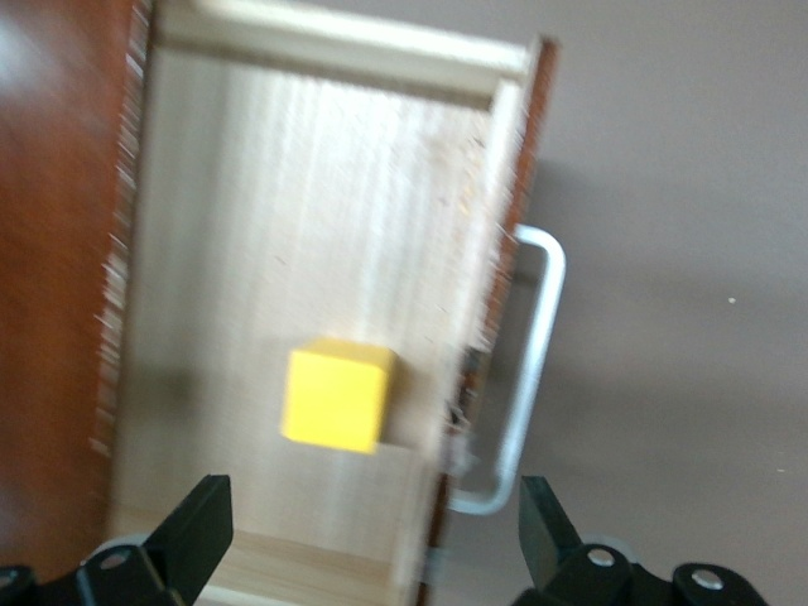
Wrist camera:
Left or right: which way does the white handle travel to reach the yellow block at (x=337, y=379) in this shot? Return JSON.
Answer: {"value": "left"}
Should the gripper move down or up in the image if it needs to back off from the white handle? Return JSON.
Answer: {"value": "up"}
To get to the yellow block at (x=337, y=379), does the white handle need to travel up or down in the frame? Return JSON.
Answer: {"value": "up"}
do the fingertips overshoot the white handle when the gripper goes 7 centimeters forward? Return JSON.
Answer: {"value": false}
